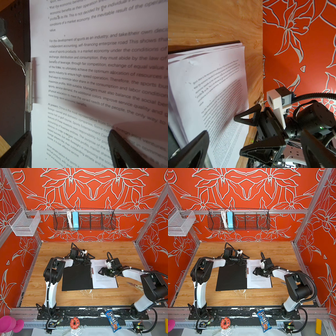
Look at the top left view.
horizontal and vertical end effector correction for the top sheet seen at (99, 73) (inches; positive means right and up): [+1, +2]
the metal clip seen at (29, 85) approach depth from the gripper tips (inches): 3
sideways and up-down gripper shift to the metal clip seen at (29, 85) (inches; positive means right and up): [-3, +0]
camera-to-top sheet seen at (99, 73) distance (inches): 4
